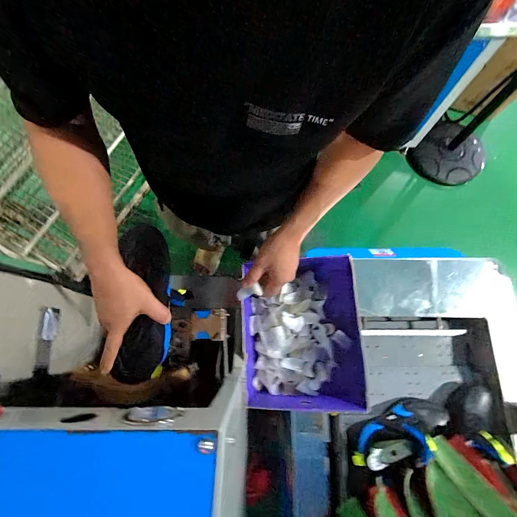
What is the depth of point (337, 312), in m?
0.605
